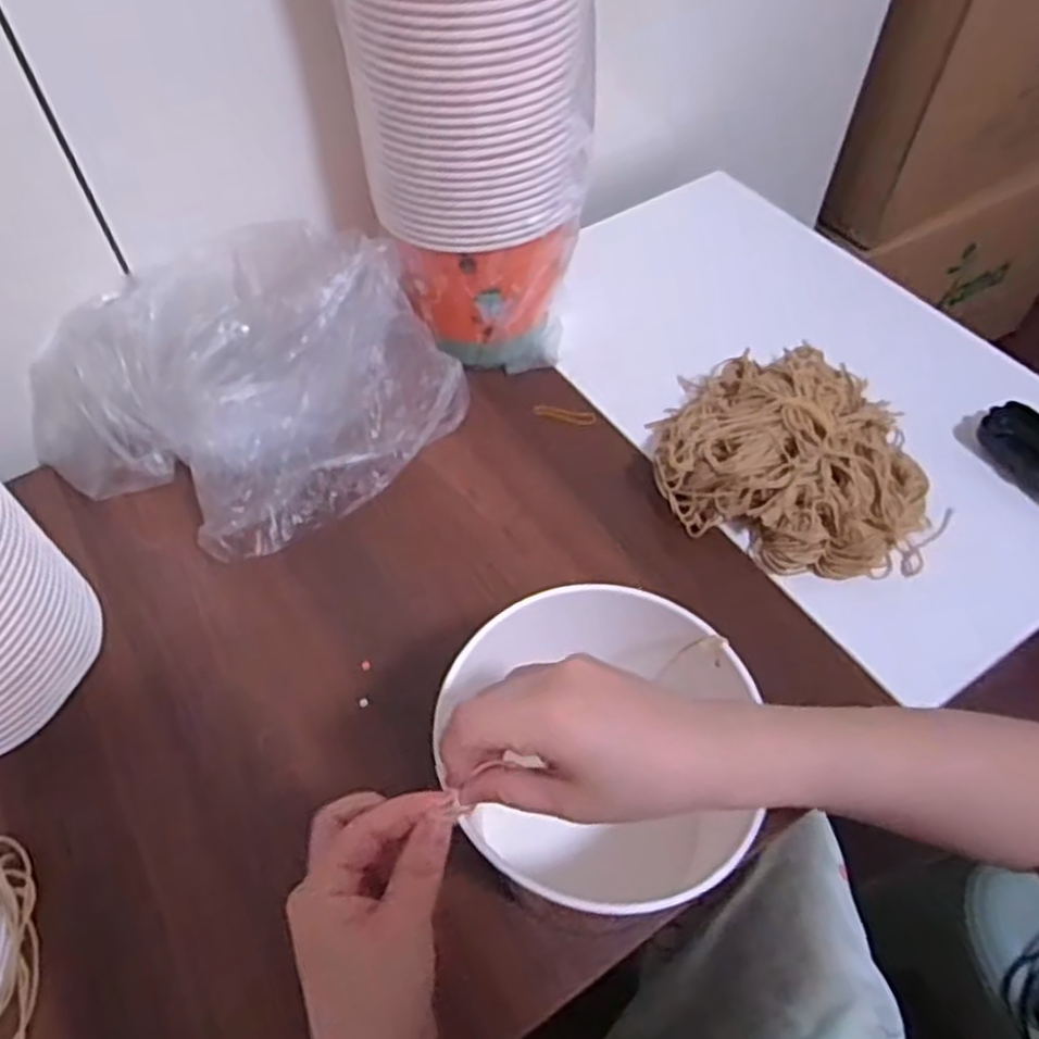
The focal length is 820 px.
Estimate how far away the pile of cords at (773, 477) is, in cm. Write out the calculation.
Endpoints: (653, 477), (927, 477)
Real size ≈ 21.0 cm
Apparent size = 927 - 653 = 274 px
Depth = focal length × real size / apparent size = 820 × 21.0 / 274 = 62.8 cm
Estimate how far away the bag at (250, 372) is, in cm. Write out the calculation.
Endpoints: (38, 457), (396, 253)
Real size ≈ 32.3 cm
Apparent size = √((396 - 38)² + (457 - 253)²) = 412 px
Depth = focal length × real size / apparent size = 820 × 32.3 / 412 = 64.3 cm
